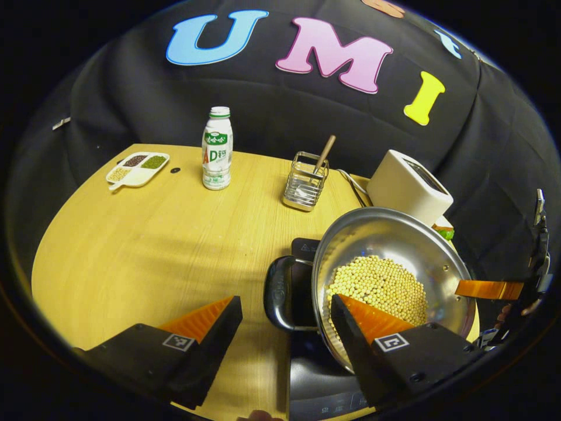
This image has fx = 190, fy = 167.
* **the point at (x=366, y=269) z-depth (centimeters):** 24
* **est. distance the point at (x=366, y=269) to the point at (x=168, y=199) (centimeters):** 40
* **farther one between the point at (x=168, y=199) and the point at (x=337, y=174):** point at (x=337, y=174)
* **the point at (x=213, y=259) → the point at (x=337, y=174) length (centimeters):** 47
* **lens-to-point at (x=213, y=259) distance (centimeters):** 27
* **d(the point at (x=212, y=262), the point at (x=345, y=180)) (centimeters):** 46
